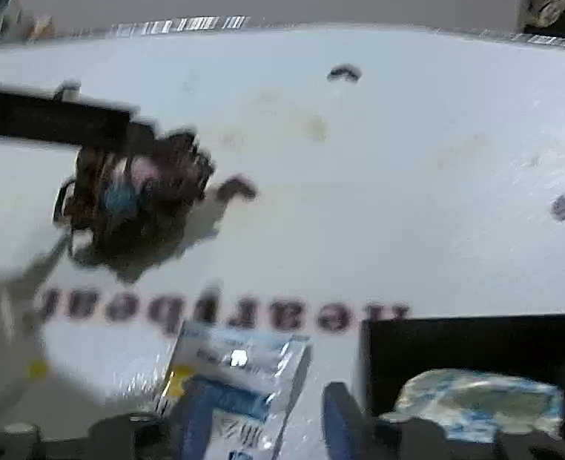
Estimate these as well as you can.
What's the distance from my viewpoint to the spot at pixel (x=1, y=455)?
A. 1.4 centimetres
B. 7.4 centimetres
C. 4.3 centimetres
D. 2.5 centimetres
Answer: B. 7.4 centimetres
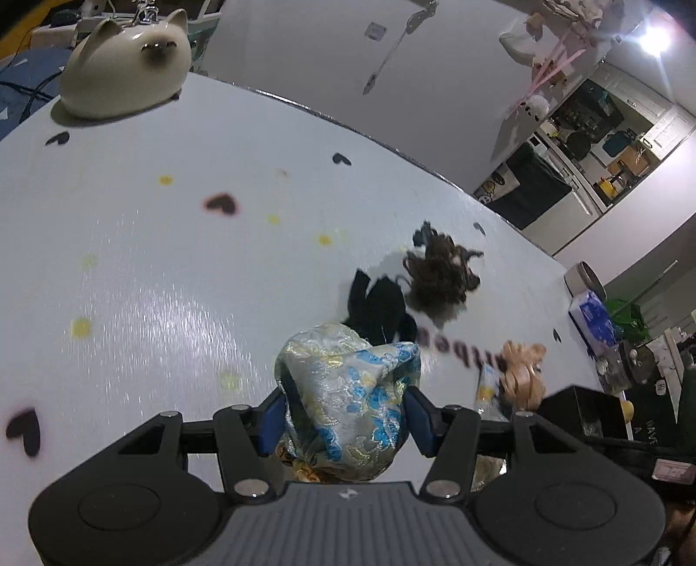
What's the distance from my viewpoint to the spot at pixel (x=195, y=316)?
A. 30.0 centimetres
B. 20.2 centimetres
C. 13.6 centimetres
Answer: B. 20.2 centimetres
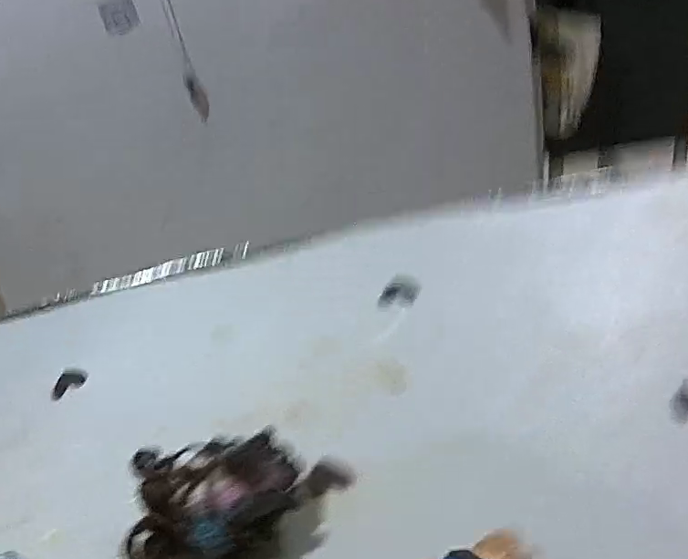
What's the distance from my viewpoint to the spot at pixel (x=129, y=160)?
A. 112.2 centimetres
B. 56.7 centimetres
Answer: A. 112.2 centimetres
